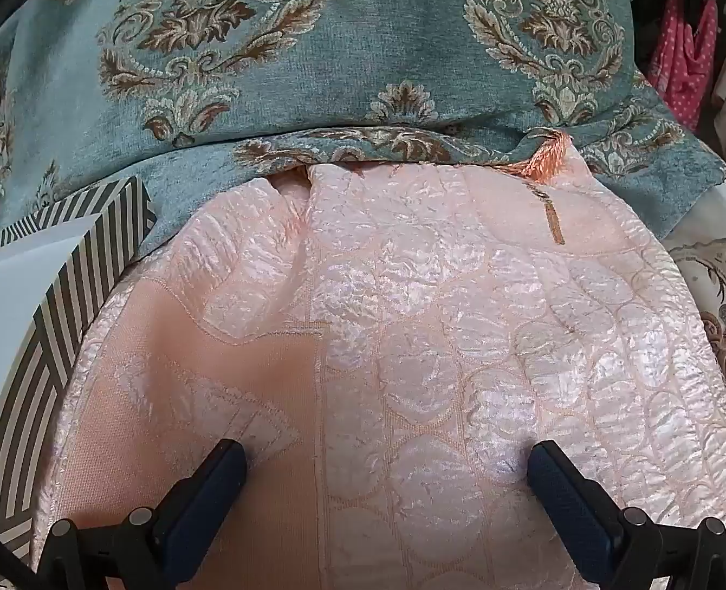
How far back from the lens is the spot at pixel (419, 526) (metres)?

0.080 m or so.

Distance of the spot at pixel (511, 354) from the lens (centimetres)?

Roughly 12.1 cm.

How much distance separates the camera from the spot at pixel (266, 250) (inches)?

It's about 6.0 in away.

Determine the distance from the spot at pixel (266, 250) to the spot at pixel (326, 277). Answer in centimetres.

Around 4.1 cm.

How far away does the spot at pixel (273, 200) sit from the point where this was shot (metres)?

Looks like 0.168 m.

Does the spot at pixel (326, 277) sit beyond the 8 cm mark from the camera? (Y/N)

Y

